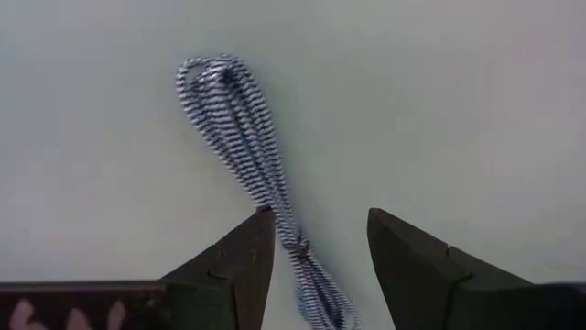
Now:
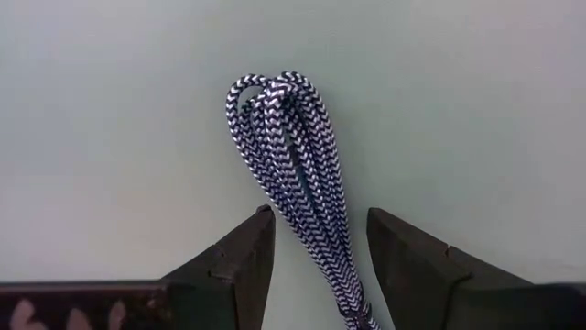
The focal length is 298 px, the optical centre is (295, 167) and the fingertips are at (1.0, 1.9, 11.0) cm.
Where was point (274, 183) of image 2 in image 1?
[224, 149]
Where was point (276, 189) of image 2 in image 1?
[226, 154]
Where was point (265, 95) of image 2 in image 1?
[207, 72]
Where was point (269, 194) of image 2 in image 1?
[225, 162]
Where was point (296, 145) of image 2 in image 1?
[236, 112]
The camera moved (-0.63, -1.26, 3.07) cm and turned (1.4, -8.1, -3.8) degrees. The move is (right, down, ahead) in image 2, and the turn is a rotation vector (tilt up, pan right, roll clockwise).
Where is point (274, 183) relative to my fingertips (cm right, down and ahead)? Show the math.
Same point in image 1: (224, 149)
Lens distortion: small
With the camera's turn undone = (224, 149) rotated by (-1.4, 8.1, 3.8) degrees = (268, 153)
Shift in y = 153 - 183 = -30 px
Pixels from centre = 153 - 167 = -14 px
Depth = (focal length * move down - pixels from centre * move ahead) / shift = (298 * (-1.26) - (-14) * 3.07) / (-30) = (-375.48 - (-42.98)) / (-30) = -332.5 / (-30) = 11.1 cm
Right of the camera = (x - centre x) * depth / focal length = (274 - 295) * 11.1 / 298 = -0.8 cm
Down from the camera = (y - centre y) * depth / focal length = (183 - 167) * 11.1 / 298 = 0.6 cm
From the fingertips = (right, down, depth) - fingertips = (-0.8, 0.6, 11.1) - (1.0, 1.9, 11.0) = (-1.8, -1.3, 0.1) cm
Between the fingers? maybe
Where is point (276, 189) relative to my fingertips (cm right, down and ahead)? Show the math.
Same point in image 1: (226, 154)
Lens distortion: small
With the camera's turn undone = (226, 154) rotated by (-1.4, 8.1, 3.8) degrees = (270, 158)
Shift in y = 158 - 189 = -31 px
Pixels from centre = 158 - 167 = -9 px
Depth = (focal length * move down - pixels from centre * move ahead) / shift = (298 * (-1.26) - (-9) * 3.07) / (-31) = (-375.48 - (-27.63)) / (-31) = -347.85 / (-31) = 11.2 cm
Right of the camera = (x - centre x) * depth / focal length = (276 - 295) * 11.2 / 298 = -0.7 cm
Down from the camera = (y - centre y) * depth / focal length = (189 - 167) * 11.2 / 298 = 0.8 cm
From the fingertips = (right, down, depth) - fingertips = (-0.7, 0.8, 11.2) - (1.0, 1.9, 11.0) = (-1.7, -1.1, 0.2) cm
Between the fingers? maybe
